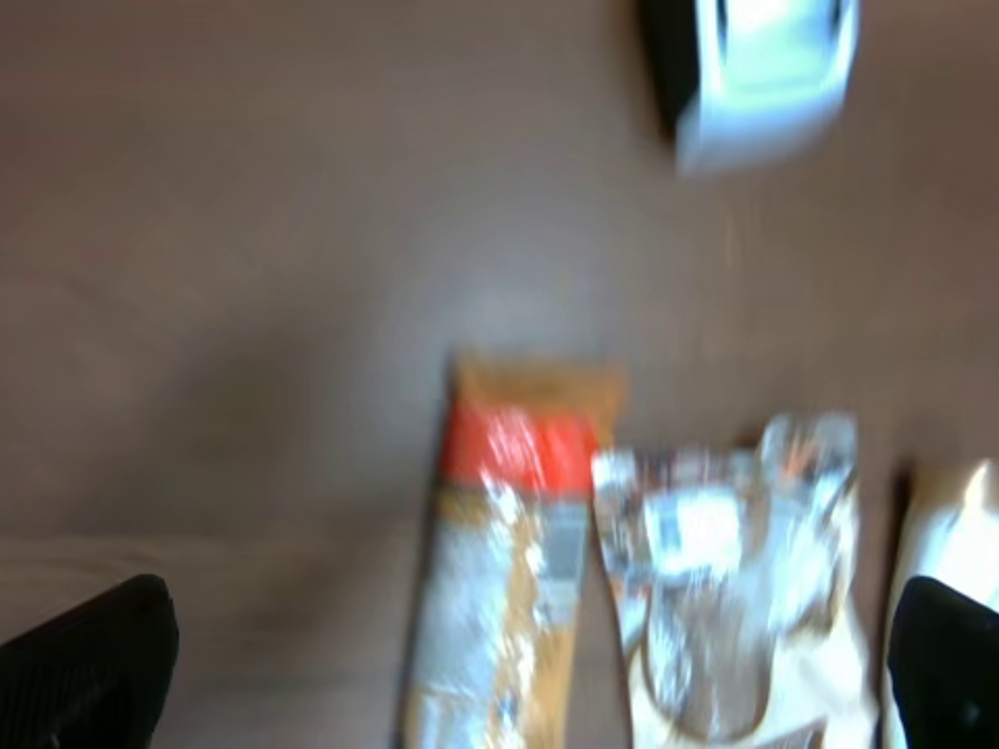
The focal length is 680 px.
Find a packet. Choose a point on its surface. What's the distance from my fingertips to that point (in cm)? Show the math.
Where the fingertips would meet: pixel (517, 616), depth ~ 9.5 cm
Packet: pixel (725, 523), depth ~ 35.9 cm
Forward = object depth - fingertip depth = 35.9 - 9.5 = 26.4 cm
Right of the fingertips ~ 10.8 cm
Down from the fingertips ~ 4.4 cm
Total distance = sqrt(forward**2 + right**2 + down**2) = sqrt(26.4**2 + 10.8**2 + 4.4**2) = 28.9 cm
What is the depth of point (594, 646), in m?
0.373
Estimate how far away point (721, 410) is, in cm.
39.2
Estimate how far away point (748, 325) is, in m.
0.397
